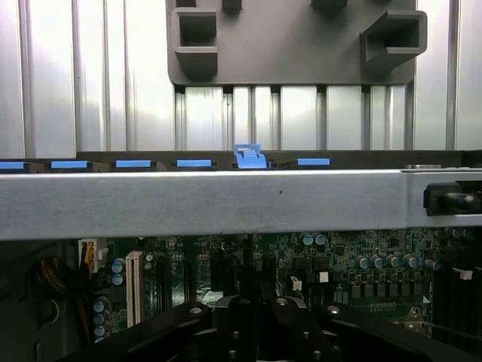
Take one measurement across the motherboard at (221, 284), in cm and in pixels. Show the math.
True size ≈ 27.6 cm
Edge pixels: (95, 289), (434, 276)
Apparent size = √((434 - 95)² + (289 - 276)²) = 339 px
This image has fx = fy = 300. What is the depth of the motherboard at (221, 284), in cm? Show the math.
Depth = focal length · true size / apparent size = 300 · 27.6 / 339 = 24.4 cm
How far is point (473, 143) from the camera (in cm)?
26.6
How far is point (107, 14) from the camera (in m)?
0.240
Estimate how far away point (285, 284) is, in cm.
23.7
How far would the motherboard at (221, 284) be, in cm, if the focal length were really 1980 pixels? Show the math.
Depth = focal length · true size / apparent size = 1980 · 27.6 / 339 = 161.2 cm
